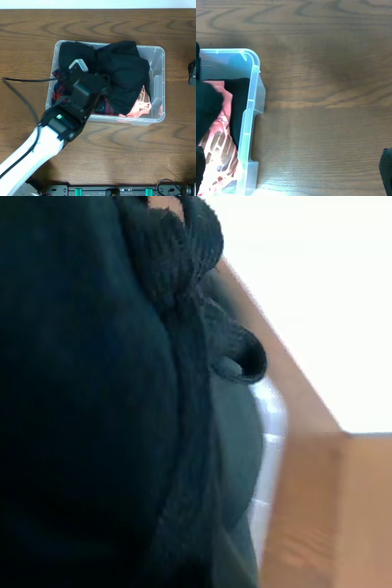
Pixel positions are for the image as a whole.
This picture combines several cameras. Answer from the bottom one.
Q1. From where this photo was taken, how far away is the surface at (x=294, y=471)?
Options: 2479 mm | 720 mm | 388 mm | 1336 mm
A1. 720 mm

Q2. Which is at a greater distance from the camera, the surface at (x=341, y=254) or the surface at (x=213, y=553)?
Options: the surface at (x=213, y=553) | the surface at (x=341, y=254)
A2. the surface at (x=341, y=254)

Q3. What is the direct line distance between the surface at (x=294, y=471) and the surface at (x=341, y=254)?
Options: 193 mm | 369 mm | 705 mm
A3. 369 mm

